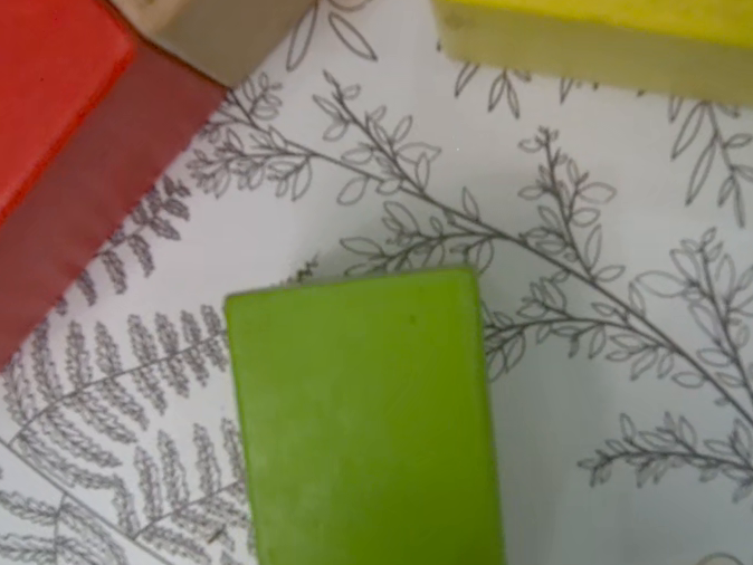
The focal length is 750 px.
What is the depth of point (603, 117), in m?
0.111
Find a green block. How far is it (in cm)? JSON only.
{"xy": [374, 527], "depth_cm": 8.9}
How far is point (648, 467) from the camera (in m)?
0.116
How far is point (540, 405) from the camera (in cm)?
11.6
